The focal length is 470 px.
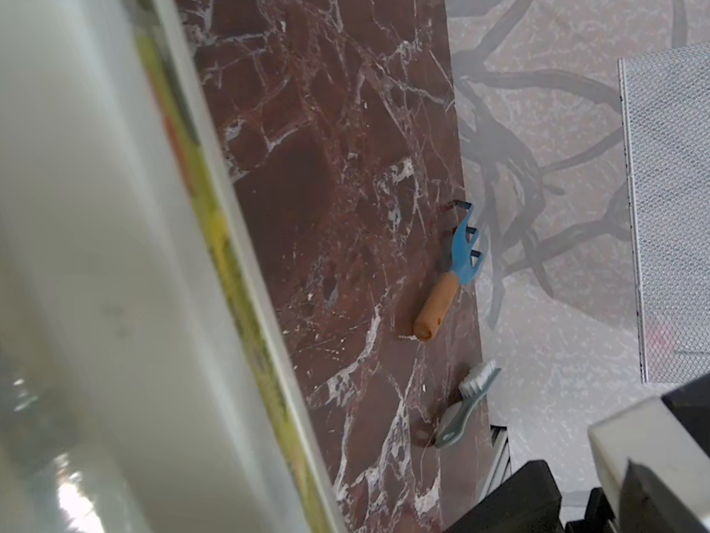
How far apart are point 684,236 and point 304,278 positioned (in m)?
0.497

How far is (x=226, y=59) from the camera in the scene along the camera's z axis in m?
0.254

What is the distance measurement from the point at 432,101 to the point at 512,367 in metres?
0.396

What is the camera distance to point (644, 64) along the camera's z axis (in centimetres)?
45.1

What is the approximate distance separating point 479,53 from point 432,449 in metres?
0.482

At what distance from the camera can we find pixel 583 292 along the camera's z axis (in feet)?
2.053

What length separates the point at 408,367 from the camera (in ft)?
1.424

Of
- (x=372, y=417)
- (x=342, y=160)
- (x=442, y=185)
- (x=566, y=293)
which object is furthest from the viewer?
(x=566, y=293)

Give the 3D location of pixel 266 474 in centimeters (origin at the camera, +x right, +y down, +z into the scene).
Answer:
(-1.1, 2.6, 7.0)

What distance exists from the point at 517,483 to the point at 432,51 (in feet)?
1.474

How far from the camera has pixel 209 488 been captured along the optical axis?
6.8 cm

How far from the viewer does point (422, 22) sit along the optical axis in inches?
19.51

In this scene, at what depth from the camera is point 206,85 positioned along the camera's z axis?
0.243 metres

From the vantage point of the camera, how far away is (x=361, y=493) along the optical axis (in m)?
0.354

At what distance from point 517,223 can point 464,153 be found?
124 millimetres

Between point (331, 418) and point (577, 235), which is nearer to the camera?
point (331, 418)

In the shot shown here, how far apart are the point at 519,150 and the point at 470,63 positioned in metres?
0.136

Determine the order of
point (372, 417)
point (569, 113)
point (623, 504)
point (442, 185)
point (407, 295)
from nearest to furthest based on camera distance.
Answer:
point (623, 504) → point (372, 417) → point (407, 295) → point (442, 185) → point (569, 113)

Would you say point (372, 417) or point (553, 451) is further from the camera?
point (553, 451)

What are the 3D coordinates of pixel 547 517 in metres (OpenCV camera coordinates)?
(0.079, 0.094, 0.190)

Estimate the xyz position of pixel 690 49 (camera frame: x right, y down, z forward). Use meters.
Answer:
(0.364, -0.220, 0.445)

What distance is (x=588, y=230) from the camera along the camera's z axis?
0.605 m

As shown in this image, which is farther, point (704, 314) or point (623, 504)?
point (704, 314)
